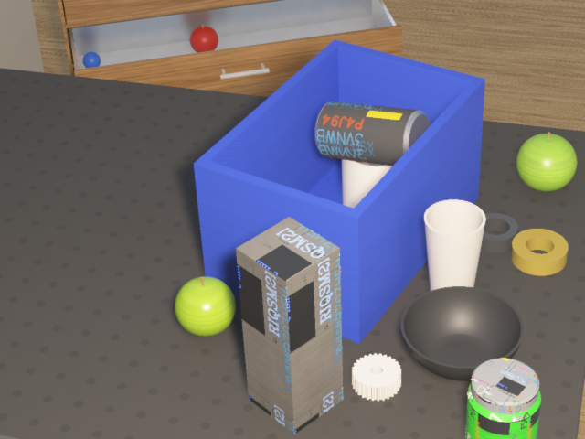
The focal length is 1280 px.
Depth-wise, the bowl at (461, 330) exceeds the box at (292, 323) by 0.6 feet.
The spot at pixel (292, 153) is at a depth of 5.0 feet.
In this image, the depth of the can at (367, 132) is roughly 4.7 feet.
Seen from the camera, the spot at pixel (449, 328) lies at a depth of 4.5 feet.
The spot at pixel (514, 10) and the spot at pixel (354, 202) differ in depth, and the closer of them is the spot at pixel (354, 202).
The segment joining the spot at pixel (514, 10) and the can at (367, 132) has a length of 8.4 feet.
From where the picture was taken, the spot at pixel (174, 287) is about 4.8 feet away.
